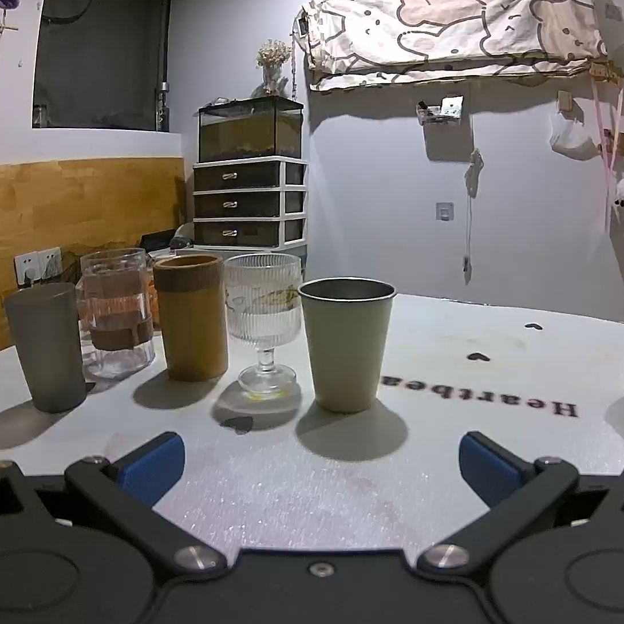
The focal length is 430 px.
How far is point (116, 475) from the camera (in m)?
0.091
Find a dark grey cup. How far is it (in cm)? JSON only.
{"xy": [40, 313], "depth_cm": 30.7}
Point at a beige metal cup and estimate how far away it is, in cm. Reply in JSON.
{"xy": [346, 313], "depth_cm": 32.2}
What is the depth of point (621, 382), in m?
0.389
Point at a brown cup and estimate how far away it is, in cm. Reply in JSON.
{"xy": [187, 282], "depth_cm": 38.6}
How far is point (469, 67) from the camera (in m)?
1.021
